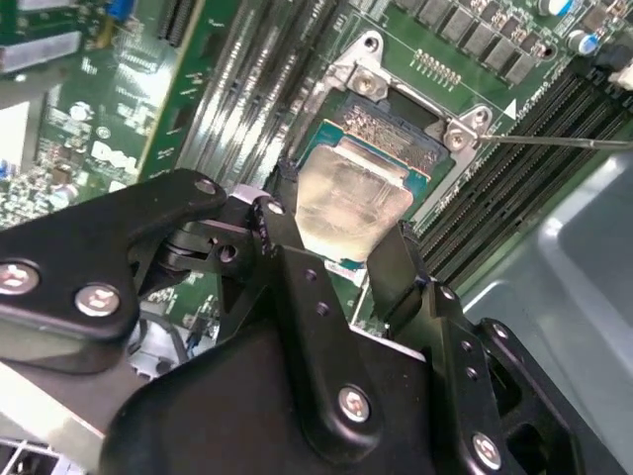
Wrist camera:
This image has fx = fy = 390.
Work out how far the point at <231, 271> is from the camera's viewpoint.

The point at <231, 271> sits about 106 millimetres away.

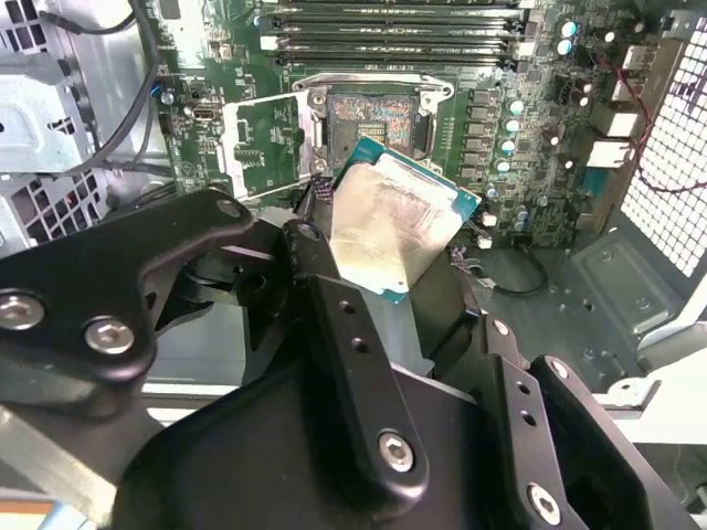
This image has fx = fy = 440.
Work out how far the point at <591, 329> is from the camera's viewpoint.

The point at <591, 329> sits about 263 millimetres away.

